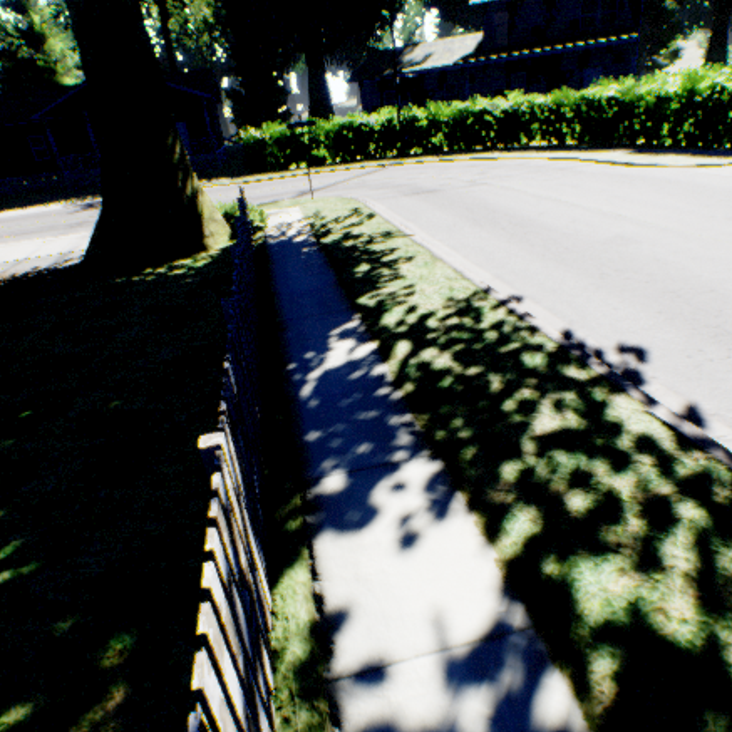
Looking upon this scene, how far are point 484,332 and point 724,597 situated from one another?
13.6ft

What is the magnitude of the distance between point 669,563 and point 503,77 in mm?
43924

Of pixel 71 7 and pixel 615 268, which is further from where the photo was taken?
pixel 71 7

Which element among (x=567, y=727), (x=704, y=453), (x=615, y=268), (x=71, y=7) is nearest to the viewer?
(x=567, y=727)

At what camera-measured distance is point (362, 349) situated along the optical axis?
21.9 ft

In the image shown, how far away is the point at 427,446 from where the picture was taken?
4.60m

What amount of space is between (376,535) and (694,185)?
14.3 meters

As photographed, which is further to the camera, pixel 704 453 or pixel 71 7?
pixel 71 7

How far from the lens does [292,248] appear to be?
40.3 feet

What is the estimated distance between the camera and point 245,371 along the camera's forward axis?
4.72 meters

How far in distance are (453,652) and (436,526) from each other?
3.21 feet

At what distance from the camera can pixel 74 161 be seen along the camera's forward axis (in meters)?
39.2

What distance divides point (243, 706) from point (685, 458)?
3.61m

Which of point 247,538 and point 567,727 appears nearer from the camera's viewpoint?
point 567,727

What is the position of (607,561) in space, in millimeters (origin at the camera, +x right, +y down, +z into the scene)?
(1485, 1213, 3237)

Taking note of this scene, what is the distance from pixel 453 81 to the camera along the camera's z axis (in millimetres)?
41714

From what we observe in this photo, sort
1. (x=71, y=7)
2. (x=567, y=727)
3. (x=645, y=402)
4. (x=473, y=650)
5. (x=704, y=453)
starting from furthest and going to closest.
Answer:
1. (x=71, y=7)
2. (x=645, y=402)
3. (x=704, y=453)
4. (x=473, y=650)
5. (x=567, y=727)

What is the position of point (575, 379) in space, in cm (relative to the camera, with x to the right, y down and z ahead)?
(209, 15, 535)

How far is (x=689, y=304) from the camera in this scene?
23.0 feet

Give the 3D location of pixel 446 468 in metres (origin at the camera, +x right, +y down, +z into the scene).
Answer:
(0.65, 0.83, 4.29)

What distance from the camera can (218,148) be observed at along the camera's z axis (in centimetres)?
4212

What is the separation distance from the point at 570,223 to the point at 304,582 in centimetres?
1062

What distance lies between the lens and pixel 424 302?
7.95m
